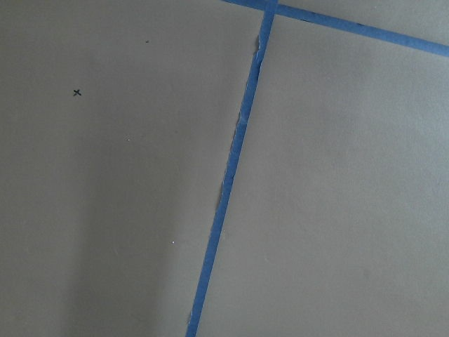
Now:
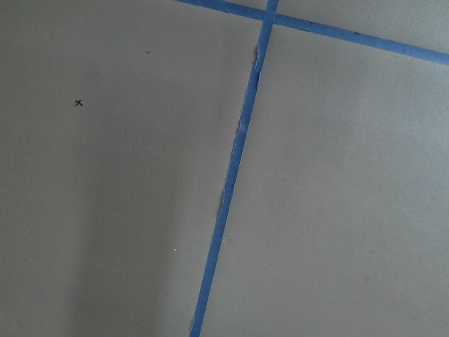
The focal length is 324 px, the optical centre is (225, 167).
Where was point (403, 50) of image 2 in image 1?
[407, 43]
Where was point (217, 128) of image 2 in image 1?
[217, 119]
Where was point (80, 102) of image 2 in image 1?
[78, 91]
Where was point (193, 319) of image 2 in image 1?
[191, 313]
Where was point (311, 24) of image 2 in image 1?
[313, 14]
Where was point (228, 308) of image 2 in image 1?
[226, 302]
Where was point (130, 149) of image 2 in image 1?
[129, 140]
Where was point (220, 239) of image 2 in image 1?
[219, 232]
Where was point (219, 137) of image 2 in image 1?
[219, 128]
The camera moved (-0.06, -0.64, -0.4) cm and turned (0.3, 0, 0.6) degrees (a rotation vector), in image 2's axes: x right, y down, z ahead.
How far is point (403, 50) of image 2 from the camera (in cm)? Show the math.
Match in image 1: (407, 43)
Lens distortion: small
Corrected for the turn = (407, 43) rotated by (-0.3, 0, -0.6) degrees = (405, 43)
Shift in y = 43 - 50 = -7 px, too small to triangulate
Depth by eye ~ 32.3 cm
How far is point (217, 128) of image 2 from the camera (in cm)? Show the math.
Match in image 1: (217, 119)
Lens distortion: small
Corrected for the turn = (217, 119) rotated by (-0.3, 0, -0.6) degrees = (217, 121)
Shift in y = 121 - 128 = -7 px, too small to triangulate
Depth by eye ~ 32.7 cm
